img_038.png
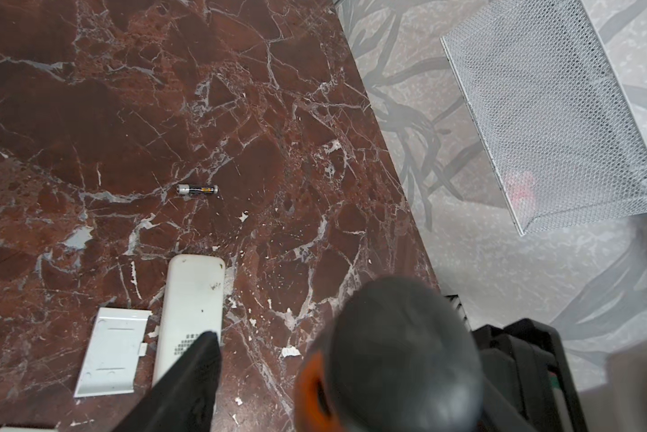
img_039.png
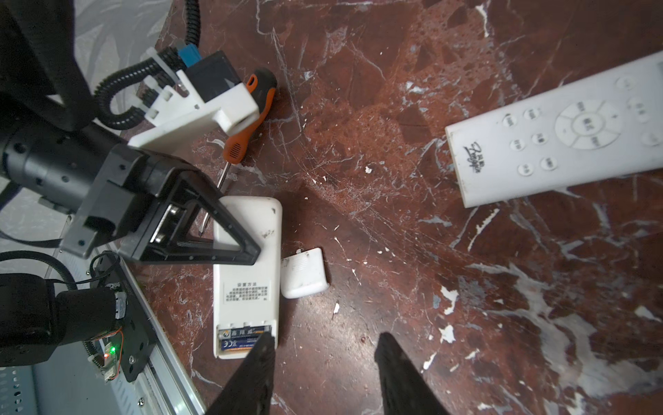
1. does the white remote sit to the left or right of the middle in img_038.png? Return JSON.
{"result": "left"}
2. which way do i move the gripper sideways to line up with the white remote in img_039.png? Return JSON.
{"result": "right"}
